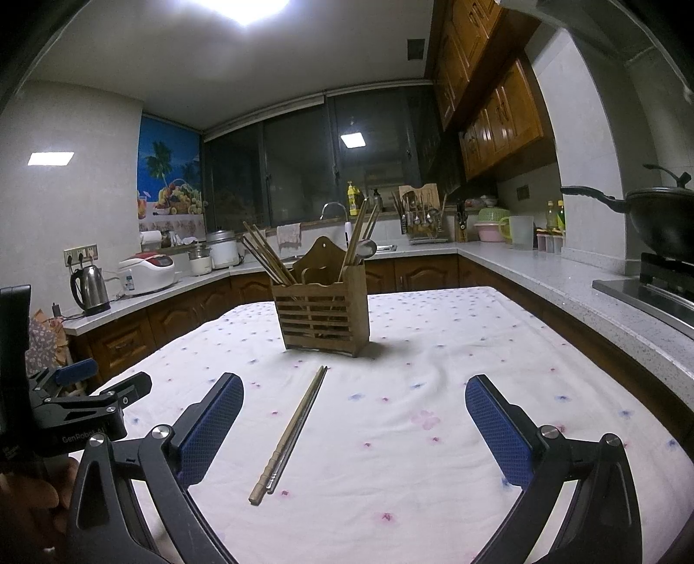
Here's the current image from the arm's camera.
Depth comparison of the point at [227, 110] and the wooden slatted utensil holder @ [323, 317]: the farther is the point at [227, 110].
The depth at the point at [291, 280] is 45 cm.
The point at [402, 294] sits 73 cm from the camera.
The point at [390, 129] has a depth from the camera of 190 cm.
The point at [548, 170] appears at a camera distance of 103 cm.
The depth of the point at [203, 493] is 15 cm.
The estimated depth of the point at [243, 257] from the camera is 217 cm.
